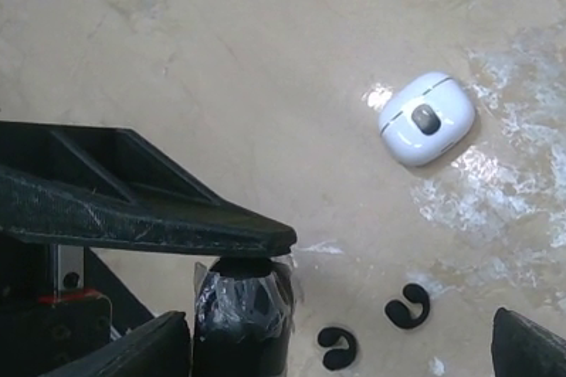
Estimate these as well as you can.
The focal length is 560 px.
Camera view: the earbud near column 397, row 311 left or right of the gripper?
right
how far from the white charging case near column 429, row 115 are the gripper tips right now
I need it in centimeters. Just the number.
20.0
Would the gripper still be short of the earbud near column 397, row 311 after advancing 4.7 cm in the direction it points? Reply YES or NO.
YES
